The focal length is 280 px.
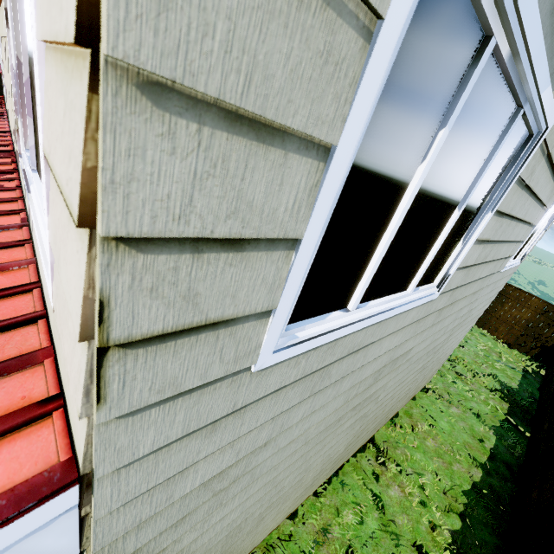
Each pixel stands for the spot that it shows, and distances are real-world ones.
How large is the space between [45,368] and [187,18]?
1154 mm

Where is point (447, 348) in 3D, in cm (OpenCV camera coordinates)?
(348, 146, 566)

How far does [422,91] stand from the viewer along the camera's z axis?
0.88 meters

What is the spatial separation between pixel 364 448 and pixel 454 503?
5.77 ft

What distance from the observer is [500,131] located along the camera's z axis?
146cm

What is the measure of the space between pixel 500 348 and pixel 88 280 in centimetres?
1507

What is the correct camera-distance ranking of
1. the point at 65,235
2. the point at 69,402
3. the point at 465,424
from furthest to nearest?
the point at 465,424 > the point at 69,402 > the point at 65,235

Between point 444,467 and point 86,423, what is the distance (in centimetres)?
739

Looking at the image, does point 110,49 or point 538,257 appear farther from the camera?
point 538,257

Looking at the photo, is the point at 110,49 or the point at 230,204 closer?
the point at 110,49

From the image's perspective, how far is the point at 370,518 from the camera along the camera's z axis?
14.8ft

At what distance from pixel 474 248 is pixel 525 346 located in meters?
13.7

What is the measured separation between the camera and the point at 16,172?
241cm

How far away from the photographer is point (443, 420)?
22.9ft

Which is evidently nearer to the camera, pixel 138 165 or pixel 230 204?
pixel 138 165

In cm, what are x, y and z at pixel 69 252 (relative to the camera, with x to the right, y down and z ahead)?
(-45, -5, 60)

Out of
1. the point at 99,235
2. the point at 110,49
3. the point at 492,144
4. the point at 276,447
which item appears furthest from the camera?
the point at 276,447

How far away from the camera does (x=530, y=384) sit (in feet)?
32.4

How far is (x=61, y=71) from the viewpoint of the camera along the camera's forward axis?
515 mm

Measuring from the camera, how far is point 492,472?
6.05m

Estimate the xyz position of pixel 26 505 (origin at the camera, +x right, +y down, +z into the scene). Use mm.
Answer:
(-623, 569, 689)

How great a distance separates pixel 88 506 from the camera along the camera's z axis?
88 centimetres

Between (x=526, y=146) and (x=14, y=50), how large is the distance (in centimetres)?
341
